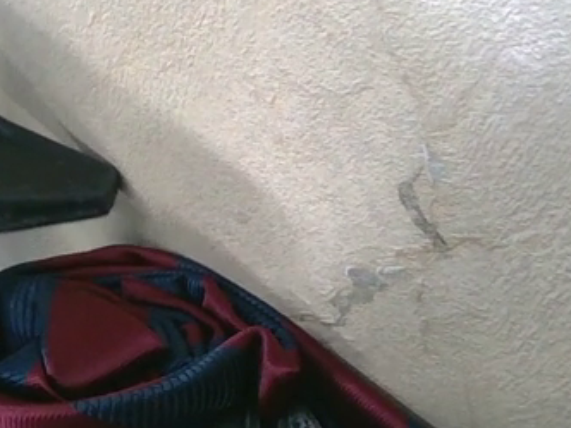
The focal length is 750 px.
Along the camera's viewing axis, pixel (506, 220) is 10.2 cm out.
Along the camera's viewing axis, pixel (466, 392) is 12.0 cm out.
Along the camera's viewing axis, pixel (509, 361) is 11.1 cm out.
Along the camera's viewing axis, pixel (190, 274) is 14.7 cm out.
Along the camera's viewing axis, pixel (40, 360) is 13.0 cm out.
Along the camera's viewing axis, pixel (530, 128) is 9.5 cm out.
